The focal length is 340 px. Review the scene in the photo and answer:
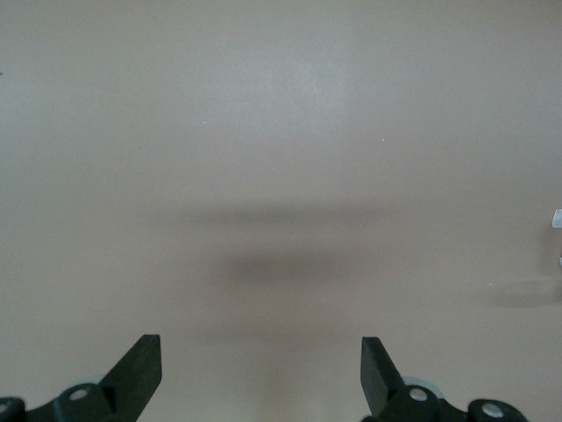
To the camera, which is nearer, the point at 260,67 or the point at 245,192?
the point at 260,67

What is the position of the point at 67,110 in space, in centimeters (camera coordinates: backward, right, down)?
(-50.8, -32.6, -15.7)

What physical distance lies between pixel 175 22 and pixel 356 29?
25.8 centimetres

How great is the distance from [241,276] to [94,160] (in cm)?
29.5

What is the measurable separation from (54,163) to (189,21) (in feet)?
0.99

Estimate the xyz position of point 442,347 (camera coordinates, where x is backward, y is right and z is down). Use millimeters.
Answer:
(-603, 283, 237)

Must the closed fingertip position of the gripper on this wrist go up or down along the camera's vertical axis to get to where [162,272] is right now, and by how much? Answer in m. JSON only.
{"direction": "down", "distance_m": 0.035}

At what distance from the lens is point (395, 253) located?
561 mm

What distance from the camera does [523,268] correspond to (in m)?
0.57

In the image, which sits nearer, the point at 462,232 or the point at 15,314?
the point at 462,232

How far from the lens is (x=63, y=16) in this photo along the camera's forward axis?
47.8 cm

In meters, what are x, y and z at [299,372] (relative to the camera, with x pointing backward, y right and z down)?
(-0.614, 0.028, 0.285)

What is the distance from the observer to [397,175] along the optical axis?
52.9cm

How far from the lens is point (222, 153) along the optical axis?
1.714 ft

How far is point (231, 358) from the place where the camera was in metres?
0.61

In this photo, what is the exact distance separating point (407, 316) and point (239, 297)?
0.29 m

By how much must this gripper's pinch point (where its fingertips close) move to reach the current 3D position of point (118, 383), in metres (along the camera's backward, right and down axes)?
(0.049, -0.046, -0.004)

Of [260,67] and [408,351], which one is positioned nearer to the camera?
[260,67]

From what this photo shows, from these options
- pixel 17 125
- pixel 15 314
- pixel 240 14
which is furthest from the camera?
pixel 15 314

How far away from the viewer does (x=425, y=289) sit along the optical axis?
0.57 meters

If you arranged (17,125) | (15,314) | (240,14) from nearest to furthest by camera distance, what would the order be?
(240,14)
(17,125)
(15,314)

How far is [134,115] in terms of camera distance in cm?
51.0

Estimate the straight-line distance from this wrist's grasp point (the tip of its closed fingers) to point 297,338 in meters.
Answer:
0.46

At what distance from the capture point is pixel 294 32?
481 millimetres

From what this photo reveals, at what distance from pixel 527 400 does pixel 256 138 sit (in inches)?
26.92

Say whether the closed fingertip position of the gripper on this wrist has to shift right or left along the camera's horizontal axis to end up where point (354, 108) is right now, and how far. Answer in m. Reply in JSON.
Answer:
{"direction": "right", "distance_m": 0.115}

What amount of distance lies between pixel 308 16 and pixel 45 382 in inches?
30.24
